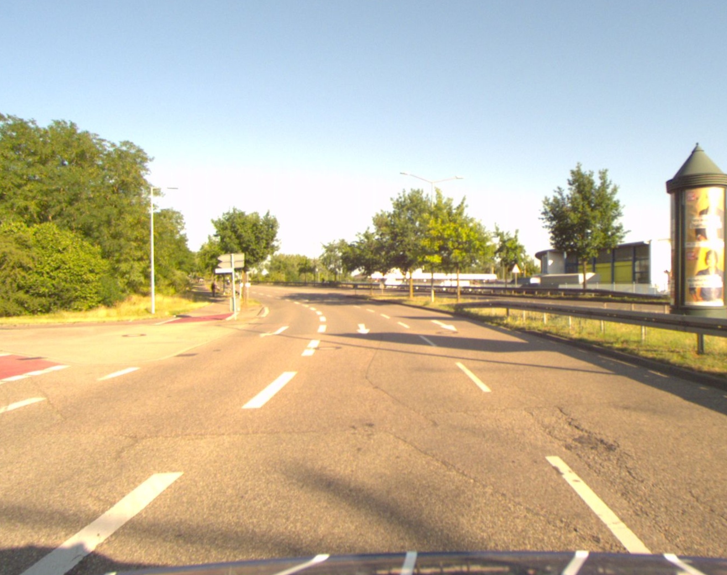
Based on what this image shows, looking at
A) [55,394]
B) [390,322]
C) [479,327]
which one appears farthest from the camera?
[390,322]

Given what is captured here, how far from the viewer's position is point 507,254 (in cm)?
4871

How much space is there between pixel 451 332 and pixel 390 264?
97.9 feet

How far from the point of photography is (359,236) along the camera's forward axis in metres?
58.4

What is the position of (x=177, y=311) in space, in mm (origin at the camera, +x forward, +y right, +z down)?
(36332, -12559, 1671)

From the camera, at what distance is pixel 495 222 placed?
48929mm

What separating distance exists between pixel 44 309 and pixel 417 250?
84.8ft

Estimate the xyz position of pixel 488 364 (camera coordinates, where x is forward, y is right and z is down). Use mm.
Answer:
(10488, 2735, 1650)

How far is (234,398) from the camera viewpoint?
27.2ft

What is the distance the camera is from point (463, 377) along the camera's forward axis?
9.26m

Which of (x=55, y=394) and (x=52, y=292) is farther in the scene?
(x=52, y=292)

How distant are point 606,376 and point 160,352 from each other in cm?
1155

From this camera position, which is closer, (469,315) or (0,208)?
(469,315)

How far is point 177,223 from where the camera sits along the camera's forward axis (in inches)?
1830

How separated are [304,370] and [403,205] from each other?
118 feet

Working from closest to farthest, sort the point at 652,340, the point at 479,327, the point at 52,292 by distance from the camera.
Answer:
1. the point at 652,340
2. the point at 479,327
3. the point at 52,292

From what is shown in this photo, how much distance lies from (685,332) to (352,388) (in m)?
6.03

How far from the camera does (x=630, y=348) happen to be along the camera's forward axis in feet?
34.3

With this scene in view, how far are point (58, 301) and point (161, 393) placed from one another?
28.0 m

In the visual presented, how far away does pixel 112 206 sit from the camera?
4058cm

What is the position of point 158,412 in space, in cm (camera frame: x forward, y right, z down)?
(755, -289, 181)

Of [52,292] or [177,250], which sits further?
[177,250]

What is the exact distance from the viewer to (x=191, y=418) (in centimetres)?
714
